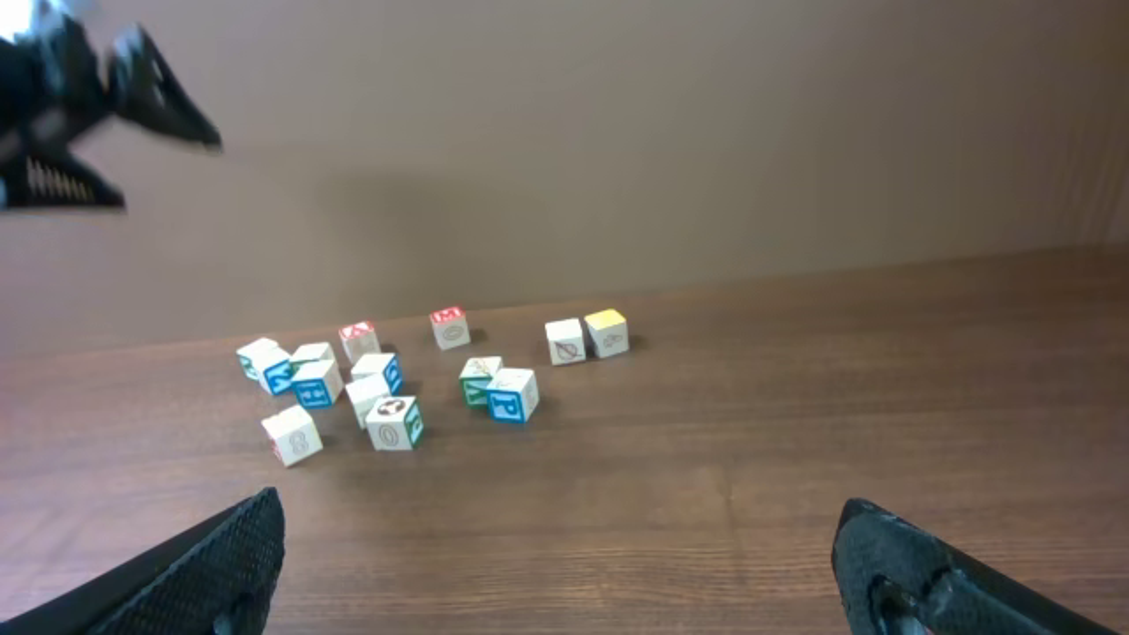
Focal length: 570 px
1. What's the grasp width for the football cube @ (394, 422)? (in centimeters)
4.1 cm.
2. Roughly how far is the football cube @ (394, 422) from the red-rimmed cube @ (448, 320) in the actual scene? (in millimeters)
161 mm.
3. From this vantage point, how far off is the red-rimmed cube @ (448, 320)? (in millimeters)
558 mm.
